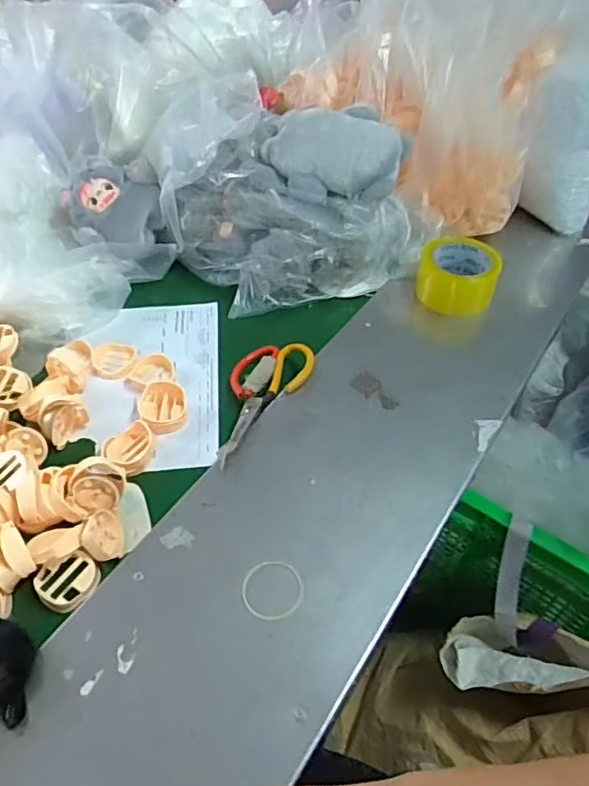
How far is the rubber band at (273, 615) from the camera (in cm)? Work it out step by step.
Opposite edges: (240, 591), (304, 591)
Actual size: about 5.9 cm
Apparent size = 304 - 240 = 64 px
Focal length: about 580 px
Depth = focal length * actual size / apparent size = 580 * 5.9 / 64 = 53.5 cm
